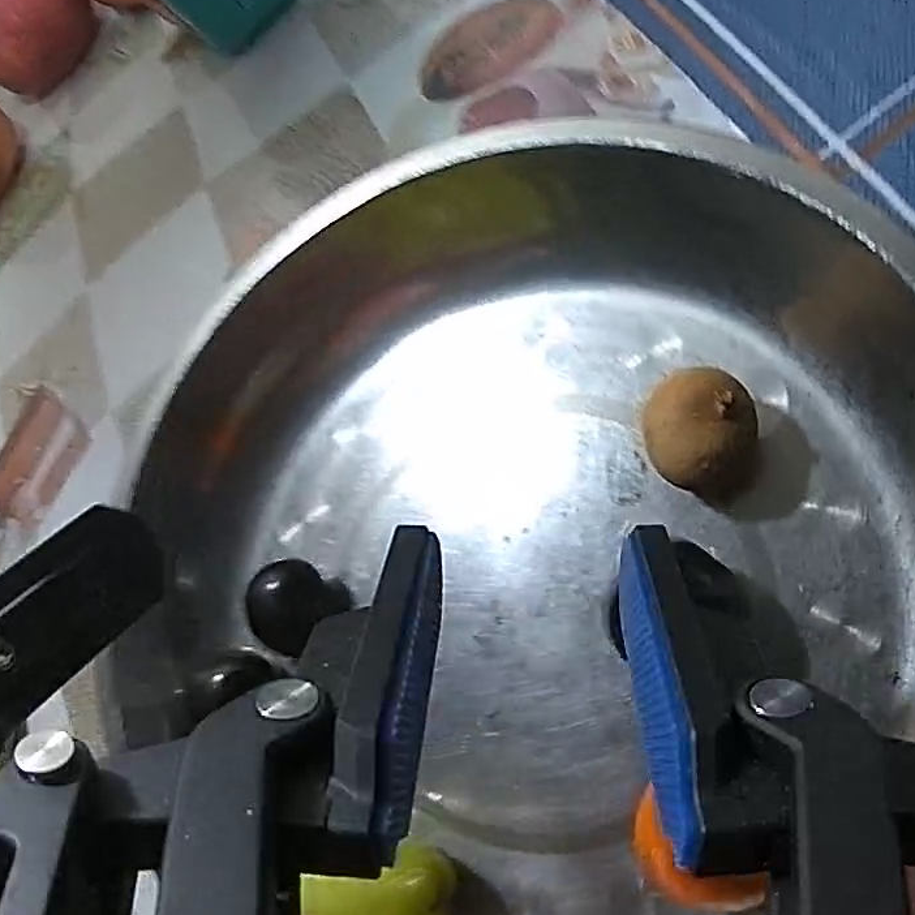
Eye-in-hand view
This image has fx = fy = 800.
Question: To reach the green fruit at pixel <385, 910>, which vertical direction in the picture must the brown fruit at pixel <697, 430> travel? Format: JSON
Answer: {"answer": "down"}

Question: As the image shows it, is the brown fruit at pixel <697, 430> left or right of the green fruit at pixel <385, 910>? Format: JSON
Answer: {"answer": "right"}

Question: In the robot's view, is the brown fruit at pixel <697, 430> wider than 4 cm? Format: JSON
Answer: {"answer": false}

